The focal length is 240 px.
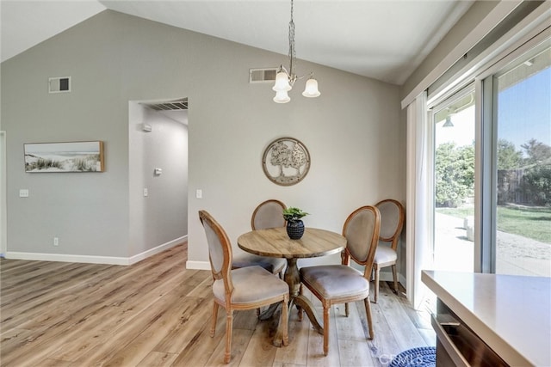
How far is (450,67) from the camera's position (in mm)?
1956

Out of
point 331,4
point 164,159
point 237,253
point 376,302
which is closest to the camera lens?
point 331,4

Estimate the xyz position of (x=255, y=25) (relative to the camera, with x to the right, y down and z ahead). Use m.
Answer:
(-0.23, -1.83, 2.79)

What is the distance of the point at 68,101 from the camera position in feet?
12.5

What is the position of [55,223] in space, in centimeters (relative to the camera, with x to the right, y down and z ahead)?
(-353, 64, 387)

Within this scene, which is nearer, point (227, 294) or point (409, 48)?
point (227, 294)

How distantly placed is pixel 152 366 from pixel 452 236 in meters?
2.70

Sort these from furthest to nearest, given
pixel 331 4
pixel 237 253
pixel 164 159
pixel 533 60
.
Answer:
pixel 164 159, pixel 237 253, pixel 331 4, pixel 533 60

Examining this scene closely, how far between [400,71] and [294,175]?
178 cm

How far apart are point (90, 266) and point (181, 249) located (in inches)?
54.5

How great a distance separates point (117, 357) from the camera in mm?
1755

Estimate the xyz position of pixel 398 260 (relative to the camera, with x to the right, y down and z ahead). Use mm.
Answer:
(1611, 1017, 3168)

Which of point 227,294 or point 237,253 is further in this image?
point 237,253

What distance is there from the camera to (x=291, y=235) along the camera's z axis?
216 cm

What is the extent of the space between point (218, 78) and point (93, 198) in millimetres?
2699

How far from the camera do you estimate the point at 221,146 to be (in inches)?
136

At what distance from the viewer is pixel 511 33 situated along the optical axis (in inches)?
52.6

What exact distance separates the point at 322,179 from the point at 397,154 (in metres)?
1.02

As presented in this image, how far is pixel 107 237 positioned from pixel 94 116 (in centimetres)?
190

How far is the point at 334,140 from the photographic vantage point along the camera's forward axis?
3270 mm

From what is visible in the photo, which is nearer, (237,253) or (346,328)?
(346,328)

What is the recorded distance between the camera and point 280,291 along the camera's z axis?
6.04 feet

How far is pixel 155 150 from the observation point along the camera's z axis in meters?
4.31
